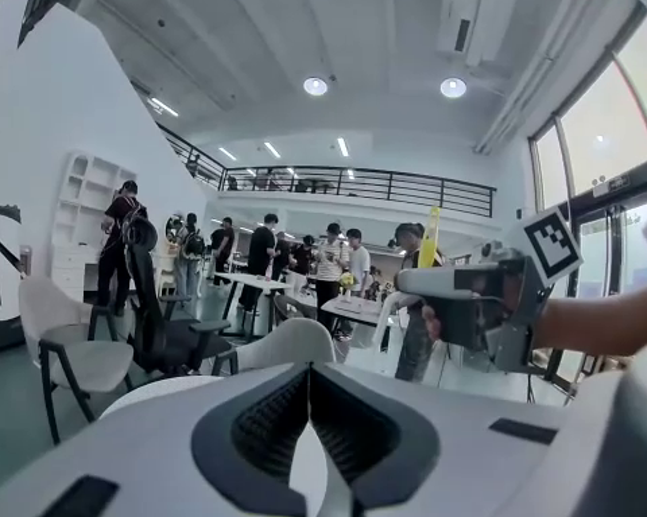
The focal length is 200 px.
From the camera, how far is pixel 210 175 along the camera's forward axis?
524.0cm

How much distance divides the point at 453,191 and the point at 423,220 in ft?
4.184

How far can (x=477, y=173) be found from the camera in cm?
434.3

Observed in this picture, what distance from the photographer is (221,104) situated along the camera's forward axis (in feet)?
16.028

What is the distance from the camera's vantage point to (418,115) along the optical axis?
428.1cm

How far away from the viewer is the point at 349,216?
15.089 feet

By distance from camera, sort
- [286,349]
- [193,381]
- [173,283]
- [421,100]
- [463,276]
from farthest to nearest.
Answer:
[421,100]
[173,283]
[286,349]
[193,381]
[463,276]

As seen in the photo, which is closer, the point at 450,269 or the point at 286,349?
the point at 450,269

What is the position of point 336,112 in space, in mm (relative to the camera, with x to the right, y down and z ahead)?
(375, -3821, 4680)

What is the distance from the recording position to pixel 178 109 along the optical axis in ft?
15.661

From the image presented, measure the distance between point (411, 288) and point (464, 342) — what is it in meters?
0.100

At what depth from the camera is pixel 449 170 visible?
4551mm

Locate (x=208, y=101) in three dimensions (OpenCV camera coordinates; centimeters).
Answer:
(-336.4, -475.8, 467.8)

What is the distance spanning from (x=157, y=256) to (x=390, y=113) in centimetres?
586.9

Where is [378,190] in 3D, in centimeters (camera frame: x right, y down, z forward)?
(135.2, -167.9, 483.3)

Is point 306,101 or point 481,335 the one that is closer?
point 481,335

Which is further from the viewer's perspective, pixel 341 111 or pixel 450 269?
pixel 341 111

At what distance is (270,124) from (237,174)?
1.747m

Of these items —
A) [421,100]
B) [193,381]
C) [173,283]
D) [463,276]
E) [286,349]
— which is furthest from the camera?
[421,100]

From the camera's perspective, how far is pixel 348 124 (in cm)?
471.1

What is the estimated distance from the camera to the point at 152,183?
244.4 cm

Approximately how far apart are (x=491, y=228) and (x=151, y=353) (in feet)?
19.116

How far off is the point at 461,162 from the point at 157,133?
6.473 m
